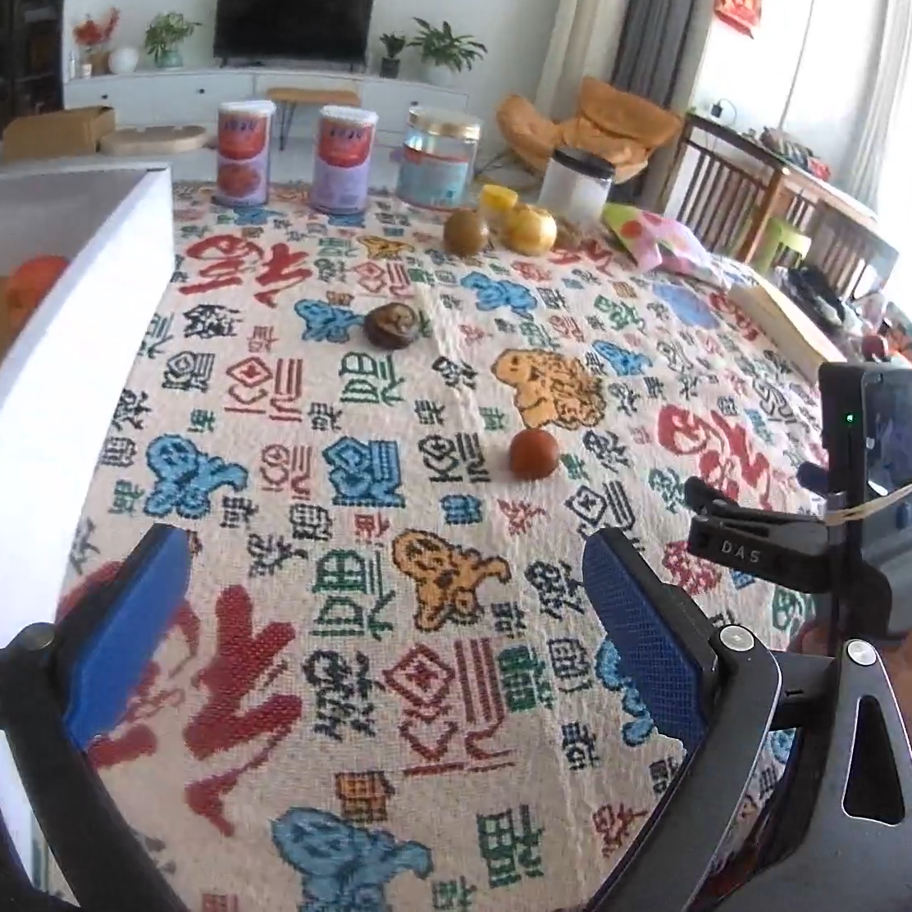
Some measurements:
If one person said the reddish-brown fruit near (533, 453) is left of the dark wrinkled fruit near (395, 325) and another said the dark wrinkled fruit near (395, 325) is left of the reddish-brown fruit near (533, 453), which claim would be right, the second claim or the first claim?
The second claim.
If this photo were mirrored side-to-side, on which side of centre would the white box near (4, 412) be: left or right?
Right.
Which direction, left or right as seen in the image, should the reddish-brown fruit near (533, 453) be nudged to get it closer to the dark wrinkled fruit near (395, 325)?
Left.
